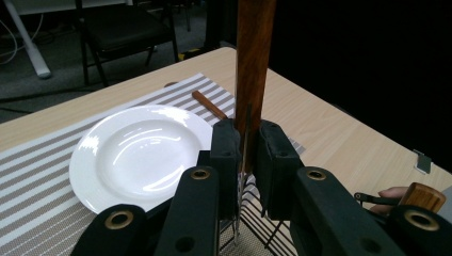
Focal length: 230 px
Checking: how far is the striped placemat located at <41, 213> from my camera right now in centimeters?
29.1
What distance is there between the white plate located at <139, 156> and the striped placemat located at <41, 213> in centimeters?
13.7
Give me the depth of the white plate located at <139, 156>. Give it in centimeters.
35.9
